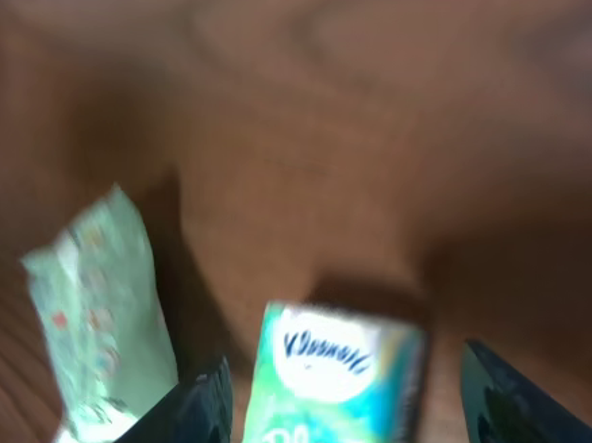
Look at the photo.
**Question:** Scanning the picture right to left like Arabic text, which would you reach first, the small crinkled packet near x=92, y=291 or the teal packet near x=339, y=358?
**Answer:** The teal packet

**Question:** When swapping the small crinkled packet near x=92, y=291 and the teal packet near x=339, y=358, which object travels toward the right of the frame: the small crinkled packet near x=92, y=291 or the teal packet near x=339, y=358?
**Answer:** The small crinkled packet

